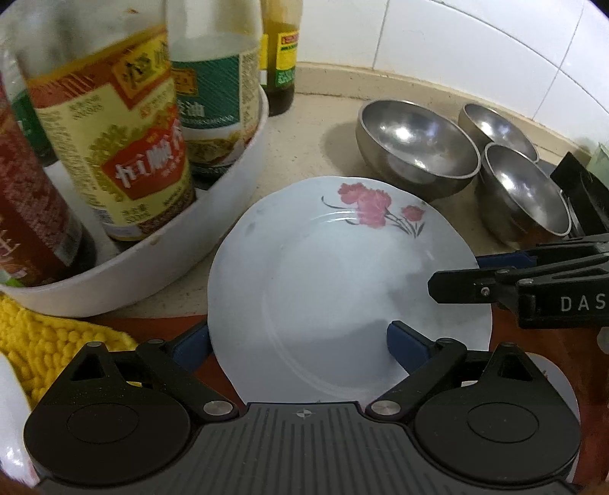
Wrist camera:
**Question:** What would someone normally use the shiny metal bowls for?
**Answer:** Holding or mixing food

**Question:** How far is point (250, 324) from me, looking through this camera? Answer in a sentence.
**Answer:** The camera is 14.2 centimetres from point (250, 324).

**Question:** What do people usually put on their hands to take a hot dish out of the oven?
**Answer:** Oven mitts

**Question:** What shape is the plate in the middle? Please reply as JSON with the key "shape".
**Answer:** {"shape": "round"}

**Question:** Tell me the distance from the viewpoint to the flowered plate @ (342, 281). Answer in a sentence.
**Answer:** Its depth is about 16.5 centimetres.

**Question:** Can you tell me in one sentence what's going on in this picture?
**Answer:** A black gripper is at a white plate with pink flowers on a kitchen counter, with bottles in a white tray on the left and metal bowls on the right.

